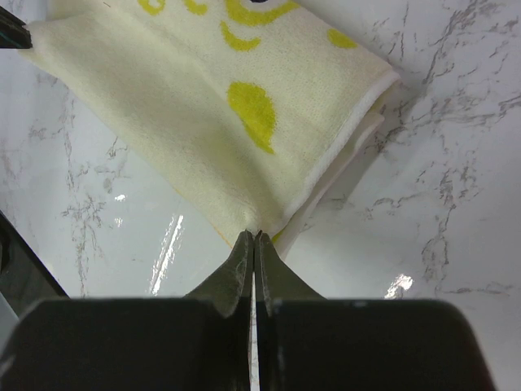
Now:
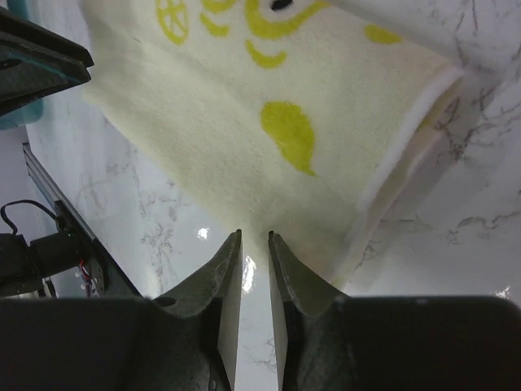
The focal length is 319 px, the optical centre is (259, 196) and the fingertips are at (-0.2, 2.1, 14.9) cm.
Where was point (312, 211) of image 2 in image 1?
[263, 185]
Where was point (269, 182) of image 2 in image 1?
[227, 157]
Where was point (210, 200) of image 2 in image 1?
[163, 171]
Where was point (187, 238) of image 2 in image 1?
[122, 211]
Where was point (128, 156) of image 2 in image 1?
[62, 121]
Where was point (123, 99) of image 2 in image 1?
[78, 55]
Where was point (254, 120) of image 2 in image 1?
[221, 97]
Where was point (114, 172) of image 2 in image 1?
[39, 136]
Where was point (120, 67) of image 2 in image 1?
[81, 23]
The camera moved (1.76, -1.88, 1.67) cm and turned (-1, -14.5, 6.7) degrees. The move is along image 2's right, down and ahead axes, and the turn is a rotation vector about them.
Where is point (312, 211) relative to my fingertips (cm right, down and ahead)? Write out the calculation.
Match in image 1: (263, 185)
Lens distortion: small
Corrected for the turn = (263, 185) rotated by (1, 14.5, -6.7) degrees = (344, 174)
Disparity in y = 174 − 211 = -37 px
Pixels from centre = 174 − 196 = -22 px
Depth = (focal length × move down − pixels from centre × move ahead) ÷ disparity = (319 × (-1.88) − (-22) × 1.67) ÷ (-37) = (-599.72 − (-36.74)) ÷ (-37) = -562.98 ÷ (-37) = 15.2 cm
Right of the camera = (x − centre x) × depth ÷ focal length = (312 − 259) × 15.2 ÷ 319 = 2.5 cm
Down from the camera = (y − centre y) × depth ÷ focal length = (211 − 196) × 15.2 ÷ 319 = 0.7 cm
From the fingertips = (right, down, depth) − fingertips = (2.5, 0.7, 15.2) − (-0.2, 2.1, 14.9) = (2.7, -1.4, 0.3) cm
Would closing now pinch that exact spot? maybe
